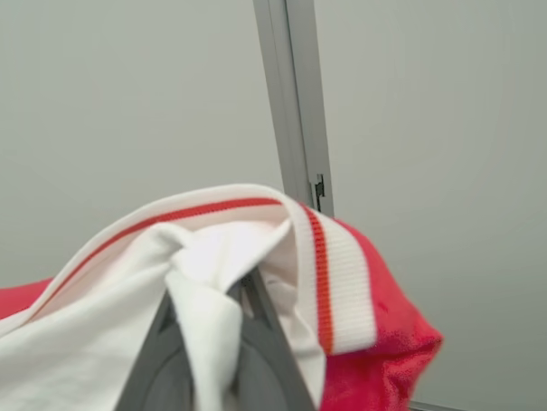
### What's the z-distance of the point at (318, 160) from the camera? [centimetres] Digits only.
62.4

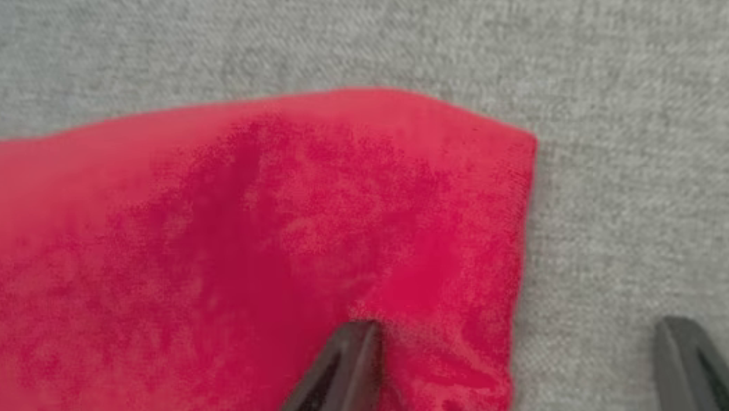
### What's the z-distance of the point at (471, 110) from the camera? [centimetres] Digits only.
10.9

